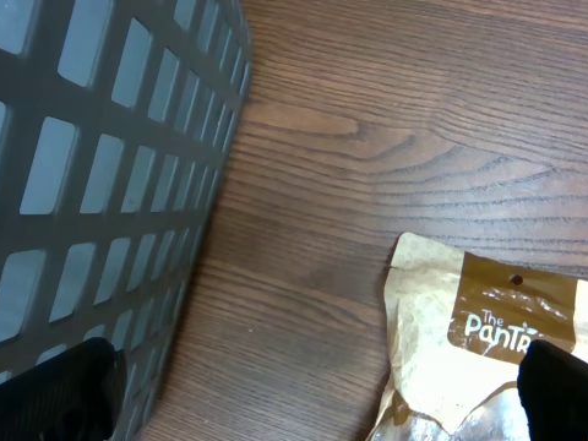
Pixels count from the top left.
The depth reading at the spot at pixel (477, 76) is 0.261 metres.
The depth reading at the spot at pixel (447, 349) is 0.233 metres.
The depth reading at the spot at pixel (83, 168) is 0.127 metres.
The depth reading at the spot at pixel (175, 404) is 0.302 metres.
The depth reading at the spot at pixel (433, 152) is 0.267 metres.
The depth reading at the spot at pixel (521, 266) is 0.256 metres.
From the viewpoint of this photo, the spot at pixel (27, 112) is 0.099 metres away.
